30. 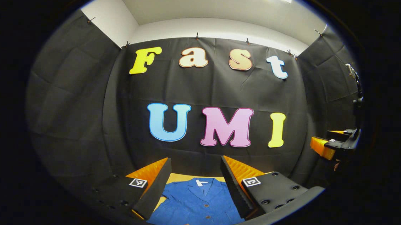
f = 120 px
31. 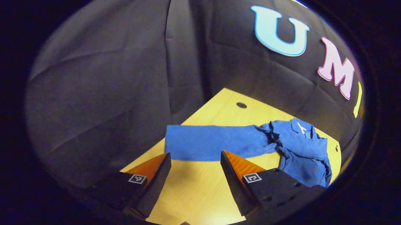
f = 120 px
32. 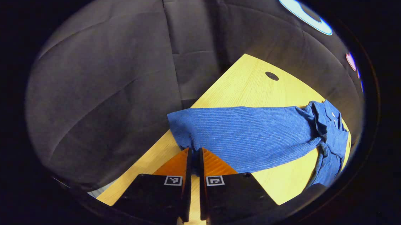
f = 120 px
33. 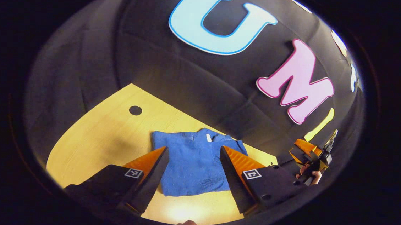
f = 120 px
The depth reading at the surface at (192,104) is 53.0 cm.
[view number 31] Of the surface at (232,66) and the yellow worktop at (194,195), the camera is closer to the yellow worktop at (194,195).
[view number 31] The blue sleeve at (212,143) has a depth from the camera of 31.2 cm.
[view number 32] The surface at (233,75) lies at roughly 32.6 cm from the camera.
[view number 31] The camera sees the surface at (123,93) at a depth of 45.0 cm.
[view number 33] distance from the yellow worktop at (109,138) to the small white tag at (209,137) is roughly 40.9 cm
